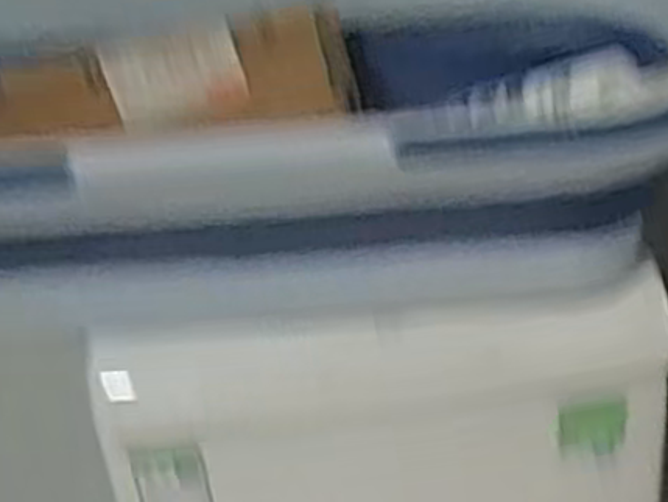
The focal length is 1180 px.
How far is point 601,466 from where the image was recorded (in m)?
0.77

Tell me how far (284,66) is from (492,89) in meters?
0.13

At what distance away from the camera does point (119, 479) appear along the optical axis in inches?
29.46

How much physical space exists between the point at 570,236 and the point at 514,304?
56 millimetres

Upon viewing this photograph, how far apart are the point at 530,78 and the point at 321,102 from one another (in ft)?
0.41

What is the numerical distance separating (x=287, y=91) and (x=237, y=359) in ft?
0.56

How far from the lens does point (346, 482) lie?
0.77 m

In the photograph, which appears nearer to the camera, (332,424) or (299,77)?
(299,77)

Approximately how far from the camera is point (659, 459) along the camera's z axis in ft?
2.53

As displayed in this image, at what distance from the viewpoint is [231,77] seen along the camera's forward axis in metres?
0.68

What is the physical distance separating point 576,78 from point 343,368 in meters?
0.23

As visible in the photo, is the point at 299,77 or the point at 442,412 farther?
the point at 442,412

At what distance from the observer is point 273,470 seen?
2.487ft

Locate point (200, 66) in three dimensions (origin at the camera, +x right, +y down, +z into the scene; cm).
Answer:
(-7.4, -10.3, 67.9)

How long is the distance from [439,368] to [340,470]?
0.10 metres

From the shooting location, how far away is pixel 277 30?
2.220ft

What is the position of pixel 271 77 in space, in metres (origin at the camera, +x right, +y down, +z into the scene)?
(-0.034, -0.098, 0.680)

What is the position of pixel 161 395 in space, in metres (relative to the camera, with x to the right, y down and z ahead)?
(-0.106, 0.089, 0.733)

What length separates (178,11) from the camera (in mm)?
768

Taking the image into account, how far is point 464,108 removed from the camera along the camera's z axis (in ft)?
2.30
